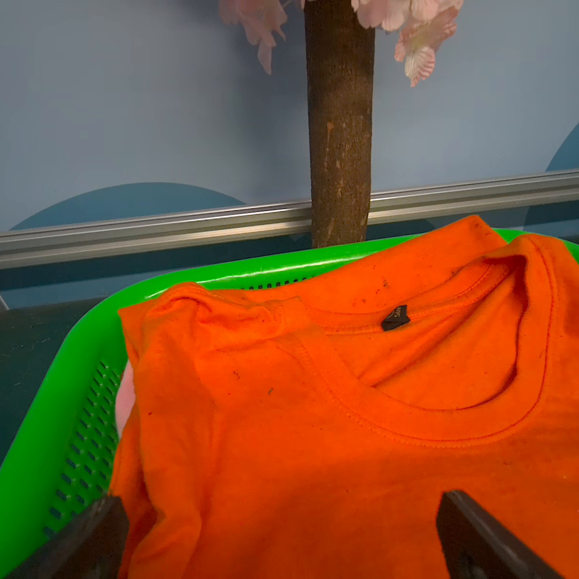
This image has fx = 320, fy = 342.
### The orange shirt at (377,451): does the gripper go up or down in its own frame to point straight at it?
down

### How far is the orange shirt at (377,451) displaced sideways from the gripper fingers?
right by 4.4 centimetres

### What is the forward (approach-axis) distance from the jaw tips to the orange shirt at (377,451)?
4.5 centimetres

